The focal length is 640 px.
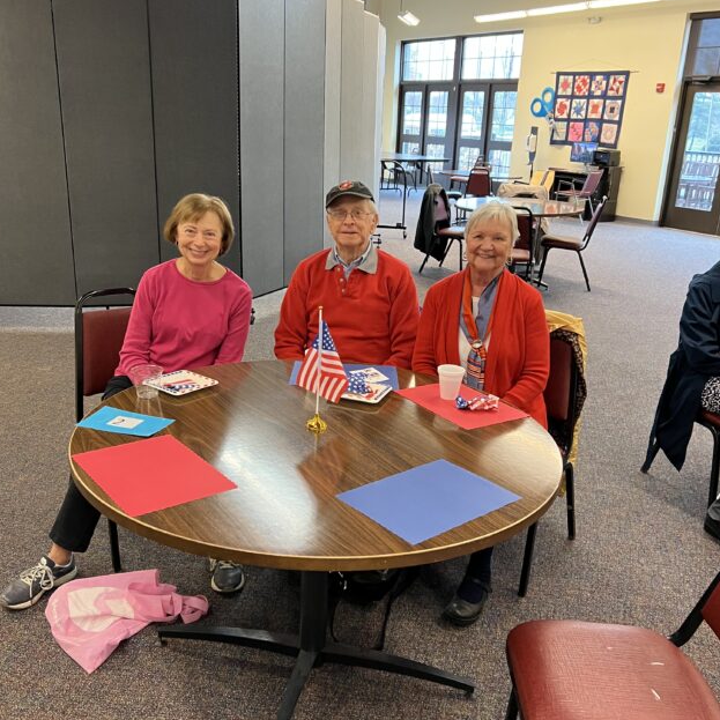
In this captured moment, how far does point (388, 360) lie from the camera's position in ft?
8.11

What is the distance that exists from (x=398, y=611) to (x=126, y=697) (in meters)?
0.83

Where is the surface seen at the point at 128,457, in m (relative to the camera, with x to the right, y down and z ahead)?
(-0.52, 0.22, 1.43)

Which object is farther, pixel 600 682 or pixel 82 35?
pixel 82 35

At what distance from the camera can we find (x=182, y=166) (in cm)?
498

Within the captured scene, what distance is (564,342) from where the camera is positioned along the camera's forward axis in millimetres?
2276

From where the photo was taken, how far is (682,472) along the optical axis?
3031mm

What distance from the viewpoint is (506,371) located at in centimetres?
219

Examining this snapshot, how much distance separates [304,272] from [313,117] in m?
4.00

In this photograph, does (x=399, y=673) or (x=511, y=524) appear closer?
(x=511, y=524)

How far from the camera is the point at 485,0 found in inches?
480

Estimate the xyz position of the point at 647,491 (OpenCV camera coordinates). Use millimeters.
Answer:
(1276, 584, 2854)

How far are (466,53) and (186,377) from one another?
524 inches

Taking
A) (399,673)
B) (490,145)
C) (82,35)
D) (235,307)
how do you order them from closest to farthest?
(399,673) → (235,307) → (82,35) → (490,145)

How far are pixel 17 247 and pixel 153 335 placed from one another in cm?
329

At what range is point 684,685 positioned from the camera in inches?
48.9

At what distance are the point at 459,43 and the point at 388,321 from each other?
41.7 feet

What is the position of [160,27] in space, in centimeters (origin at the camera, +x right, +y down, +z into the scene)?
(-146, -242, 465)

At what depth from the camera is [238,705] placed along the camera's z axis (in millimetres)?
1696

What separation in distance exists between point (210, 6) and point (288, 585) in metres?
4.29

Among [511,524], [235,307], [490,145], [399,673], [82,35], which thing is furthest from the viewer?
[490,145]

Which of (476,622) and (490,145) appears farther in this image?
(490,145)

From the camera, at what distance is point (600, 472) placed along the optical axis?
301 centimetres
